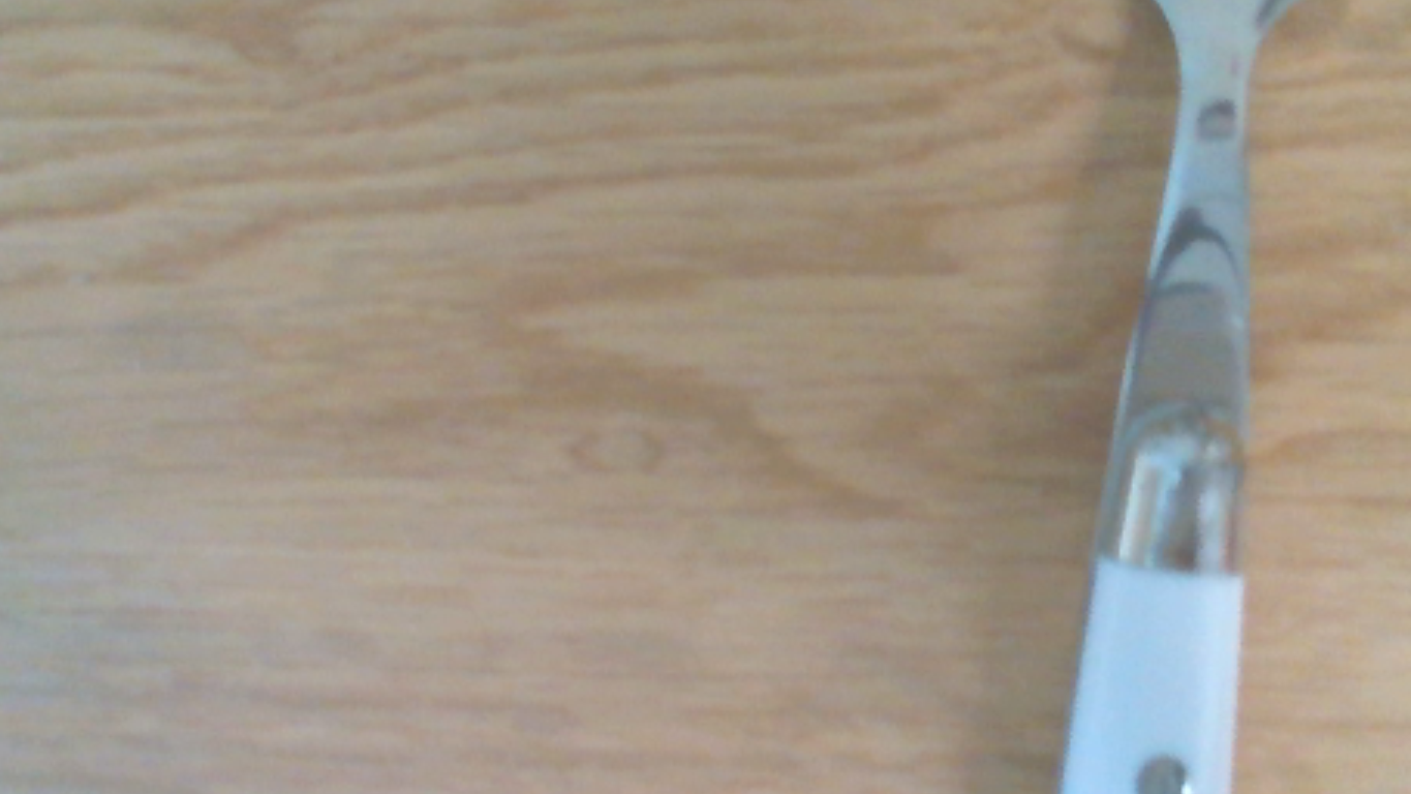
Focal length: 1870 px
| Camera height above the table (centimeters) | 18.4 |
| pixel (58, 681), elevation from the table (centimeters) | 0.0 |
